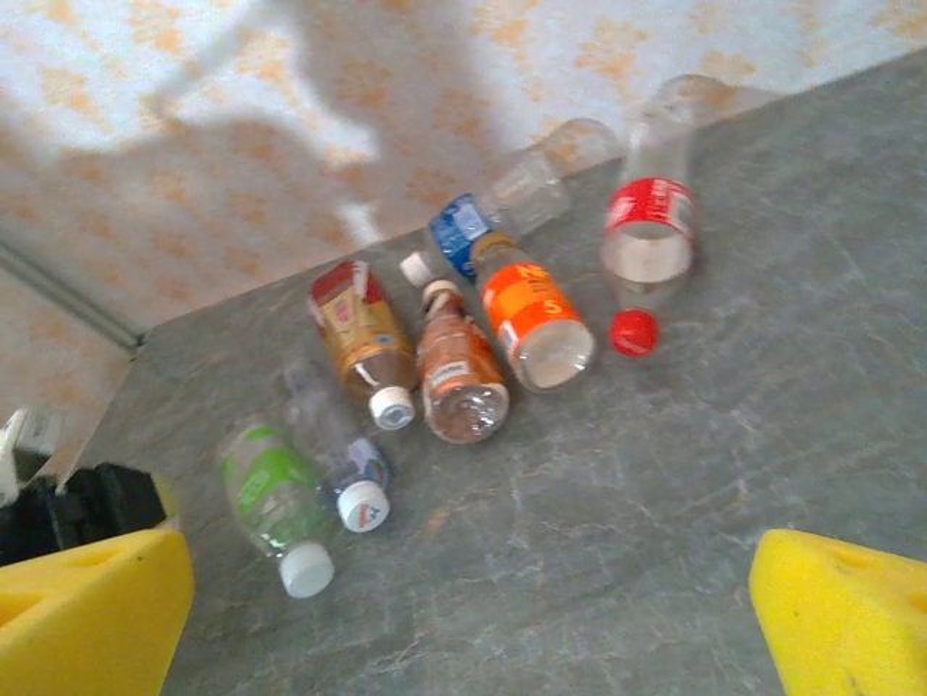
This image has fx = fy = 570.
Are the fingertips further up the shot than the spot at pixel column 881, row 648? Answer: Yes
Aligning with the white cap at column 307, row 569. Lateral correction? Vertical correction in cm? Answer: left 10.7, then down 22.3
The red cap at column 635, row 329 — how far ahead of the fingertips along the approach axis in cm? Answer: 25.3
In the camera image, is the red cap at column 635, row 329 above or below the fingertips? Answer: Above
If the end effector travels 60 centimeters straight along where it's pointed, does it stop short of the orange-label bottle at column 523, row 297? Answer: No
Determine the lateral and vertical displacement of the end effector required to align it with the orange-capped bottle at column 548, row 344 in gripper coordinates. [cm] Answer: right 5.2, then down 9.4
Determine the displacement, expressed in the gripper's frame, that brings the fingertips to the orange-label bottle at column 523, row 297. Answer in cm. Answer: right 3.7, then down 7.2, then forward 30.1
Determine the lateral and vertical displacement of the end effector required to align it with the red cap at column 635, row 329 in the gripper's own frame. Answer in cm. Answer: right 10.3, then down 7.5
